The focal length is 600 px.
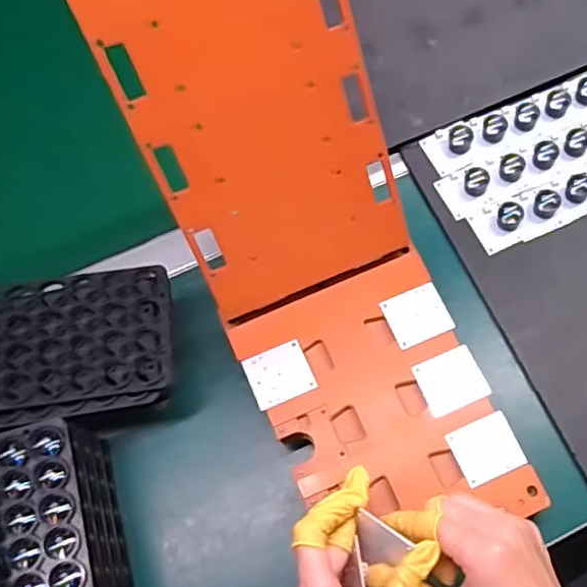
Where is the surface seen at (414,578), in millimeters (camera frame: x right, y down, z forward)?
(69, 162, 316)

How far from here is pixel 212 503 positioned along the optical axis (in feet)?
1.540

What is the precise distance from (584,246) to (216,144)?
31.7 cm

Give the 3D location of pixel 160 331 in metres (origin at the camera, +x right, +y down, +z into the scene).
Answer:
(-0.097, 0.032, 0.473)

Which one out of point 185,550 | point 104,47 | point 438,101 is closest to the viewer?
point 104,47

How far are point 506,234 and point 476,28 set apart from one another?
0.709ft

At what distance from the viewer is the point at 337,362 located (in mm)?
469

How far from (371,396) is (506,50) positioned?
1.223 feet

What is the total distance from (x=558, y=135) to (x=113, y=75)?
381 mm

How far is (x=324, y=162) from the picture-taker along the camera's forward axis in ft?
1.497

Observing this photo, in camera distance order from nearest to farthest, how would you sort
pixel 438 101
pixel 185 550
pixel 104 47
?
pixel 104 47
pixel 185 550
pixel 438 101

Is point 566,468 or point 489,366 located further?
point 489,366

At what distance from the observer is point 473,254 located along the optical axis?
20.67 inches

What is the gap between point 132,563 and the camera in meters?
0.451

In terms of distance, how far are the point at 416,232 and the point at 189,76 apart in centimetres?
23.2

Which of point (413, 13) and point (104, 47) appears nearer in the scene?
point (104, 47)

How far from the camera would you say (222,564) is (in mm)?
446

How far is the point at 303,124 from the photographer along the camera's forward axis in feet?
1.466

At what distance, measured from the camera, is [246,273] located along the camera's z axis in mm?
473

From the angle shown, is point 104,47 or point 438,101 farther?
point 438,101

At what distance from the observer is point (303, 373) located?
0.468 m

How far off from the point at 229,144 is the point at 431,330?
199 millimetres

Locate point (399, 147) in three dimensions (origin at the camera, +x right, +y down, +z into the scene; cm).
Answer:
(10.2, -13.2, 57.8)
